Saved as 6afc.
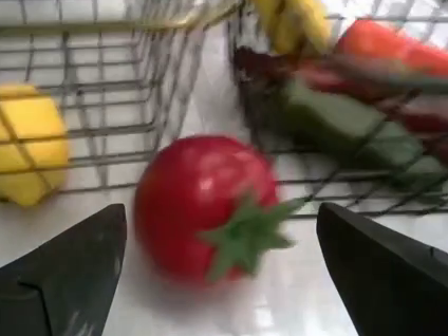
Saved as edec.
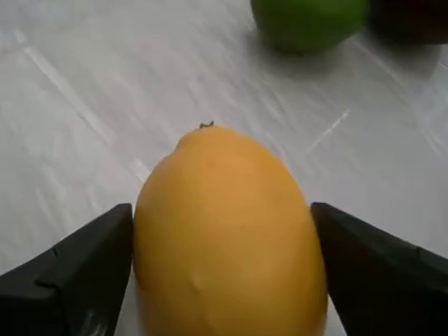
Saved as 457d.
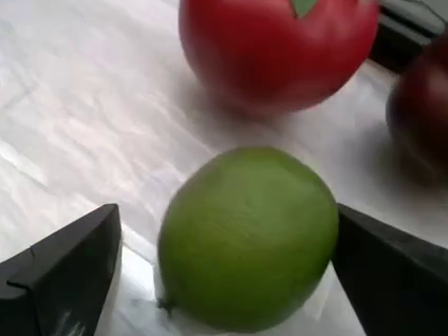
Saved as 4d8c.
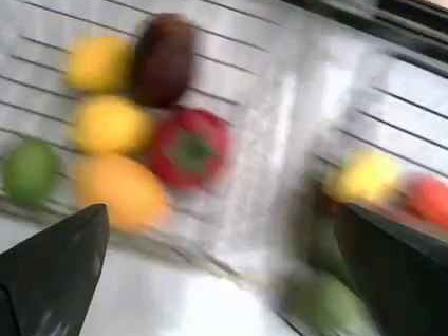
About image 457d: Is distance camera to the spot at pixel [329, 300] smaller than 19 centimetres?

yes

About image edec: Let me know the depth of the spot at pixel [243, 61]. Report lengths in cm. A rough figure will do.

It's about 19 centimetres away.

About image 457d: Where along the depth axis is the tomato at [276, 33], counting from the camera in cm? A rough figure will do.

That's 11 centimetres.

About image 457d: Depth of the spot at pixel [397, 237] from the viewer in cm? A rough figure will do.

About 8 centimetres.

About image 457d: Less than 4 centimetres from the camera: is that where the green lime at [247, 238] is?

no

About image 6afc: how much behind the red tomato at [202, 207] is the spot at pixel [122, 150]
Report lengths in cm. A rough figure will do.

About 9 centimetres.

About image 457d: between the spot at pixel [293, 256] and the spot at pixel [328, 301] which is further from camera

The spot at pixel [328, 301], by depth.

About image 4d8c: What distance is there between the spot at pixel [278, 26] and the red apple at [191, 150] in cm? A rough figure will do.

roughly 23 centimetres

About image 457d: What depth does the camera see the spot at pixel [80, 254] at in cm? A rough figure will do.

Estimated at 8 centimetres.

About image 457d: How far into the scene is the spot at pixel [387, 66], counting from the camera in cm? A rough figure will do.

I'd say 20 centimetres.

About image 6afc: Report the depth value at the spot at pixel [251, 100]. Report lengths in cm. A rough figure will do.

That's 26 centimetres.

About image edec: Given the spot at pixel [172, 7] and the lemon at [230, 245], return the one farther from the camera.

That's the spot at pixel [172, 7].

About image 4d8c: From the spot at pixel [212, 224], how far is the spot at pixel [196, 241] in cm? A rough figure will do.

Somewhere around 2 centimetres.

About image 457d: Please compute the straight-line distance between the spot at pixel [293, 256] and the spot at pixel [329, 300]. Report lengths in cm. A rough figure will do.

They're about 5 centimetres apart.

